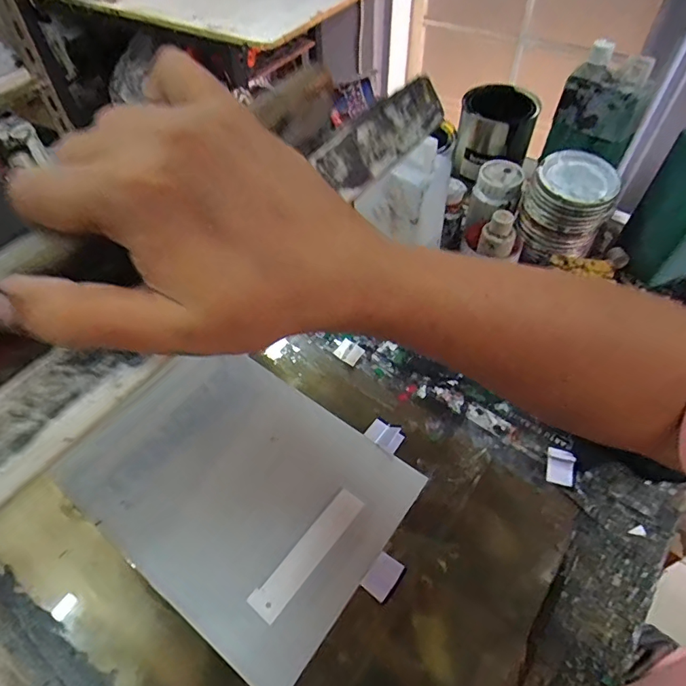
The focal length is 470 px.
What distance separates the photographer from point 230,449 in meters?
0.533

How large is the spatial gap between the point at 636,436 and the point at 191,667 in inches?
16.28

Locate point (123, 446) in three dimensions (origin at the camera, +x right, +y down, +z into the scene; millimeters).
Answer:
(-250, 118, 538)

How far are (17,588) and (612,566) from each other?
58.3cm

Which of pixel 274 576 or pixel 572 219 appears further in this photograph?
pixel 572 219

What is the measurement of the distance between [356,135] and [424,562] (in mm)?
525

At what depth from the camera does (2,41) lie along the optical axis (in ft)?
3.254

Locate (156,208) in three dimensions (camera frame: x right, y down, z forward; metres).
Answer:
(-0.063, -0.045, 0.158)

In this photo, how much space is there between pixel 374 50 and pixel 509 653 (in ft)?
6.982

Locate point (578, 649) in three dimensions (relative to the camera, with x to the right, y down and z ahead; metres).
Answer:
(0.211, 0.275, 0.422)

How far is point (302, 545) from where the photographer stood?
1.588 ft

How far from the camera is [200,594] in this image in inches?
17.73

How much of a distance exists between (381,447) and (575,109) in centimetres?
48.2

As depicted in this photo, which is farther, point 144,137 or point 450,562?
point 450,562

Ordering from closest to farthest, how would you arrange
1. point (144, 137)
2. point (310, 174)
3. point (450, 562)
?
point (144, 137), point (310, 174), point (450, 562)

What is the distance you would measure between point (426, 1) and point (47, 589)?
2.219 meters

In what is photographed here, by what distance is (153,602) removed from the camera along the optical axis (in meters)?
0.449

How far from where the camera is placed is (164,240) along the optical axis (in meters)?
0.162

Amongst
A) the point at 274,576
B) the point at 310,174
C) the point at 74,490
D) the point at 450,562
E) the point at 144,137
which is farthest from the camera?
the point at 450,562

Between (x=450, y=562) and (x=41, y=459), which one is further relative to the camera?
(x=450, y=562)

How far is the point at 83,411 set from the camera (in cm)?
17.4

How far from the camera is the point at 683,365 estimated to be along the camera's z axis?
25.7 centimetres

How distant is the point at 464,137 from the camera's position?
27.16 inches
